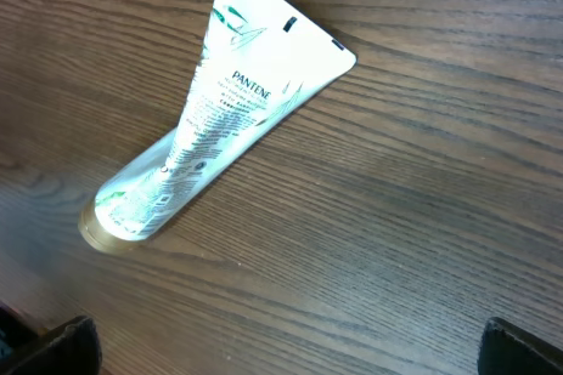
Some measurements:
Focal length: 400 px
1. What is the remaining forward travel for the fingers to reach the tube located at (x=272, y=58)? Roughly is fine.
13cm
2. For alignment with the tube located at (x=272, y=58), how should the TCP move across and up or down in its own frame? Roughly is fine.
left by 1cm; up by 5cm
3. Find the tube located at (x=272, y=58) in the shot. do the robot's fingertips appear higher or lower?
lower
